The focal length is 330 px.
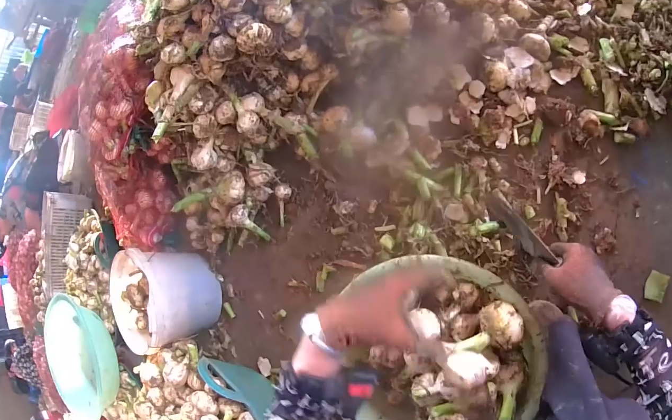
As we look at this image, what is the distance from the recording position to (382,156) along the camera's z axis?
0.593 m

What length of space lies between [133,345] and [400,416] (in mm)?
648

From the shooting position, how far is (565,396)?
0.664 ft

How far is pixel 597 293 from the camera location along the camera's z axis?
26.4cm

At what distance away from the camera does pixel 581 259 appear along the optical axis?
30.1 centimetres

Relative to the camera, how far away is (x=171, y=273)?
26.69 inches

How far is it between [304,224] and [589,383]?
57.9 cm

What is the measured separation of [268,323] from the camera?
717mm

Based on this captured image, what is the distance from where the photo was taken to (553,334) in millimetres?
298

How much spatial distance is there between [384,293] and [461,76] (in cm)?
39.9

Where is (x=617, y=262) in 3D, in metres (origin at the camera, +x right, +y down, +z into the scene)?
(0.452, 0.079, 0.378)

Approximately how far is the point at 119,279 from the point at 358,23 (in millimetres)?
793

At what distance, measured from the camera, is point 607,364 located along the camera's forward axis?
0.865 ft

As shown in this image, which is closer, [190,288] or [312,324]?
[312,324]

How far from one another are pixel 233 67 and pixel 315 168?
0.883 ft

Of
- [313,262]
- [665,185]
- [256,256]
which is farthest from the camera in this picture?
[256,256]

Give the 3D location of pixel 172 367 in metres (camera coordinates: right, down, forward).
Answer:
(-0.356, 0.308, 0.558)

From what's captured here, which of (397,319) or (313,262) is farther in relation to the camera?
(313,262)

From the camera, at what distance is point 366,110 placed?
617mm

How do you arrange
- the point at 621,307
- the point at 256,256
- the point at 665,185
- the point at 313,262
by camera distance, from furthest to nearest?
the point at 256,256, the point at 313,262, the point at 665,185, the point at 621,307

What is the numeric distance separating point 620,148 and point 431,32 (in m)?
0.375

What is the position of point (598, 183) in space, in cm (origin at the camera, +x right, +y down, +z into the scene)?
(42.6, -5.3, 40.8)

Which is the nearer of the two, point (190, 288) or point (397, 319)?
point (397, 319)
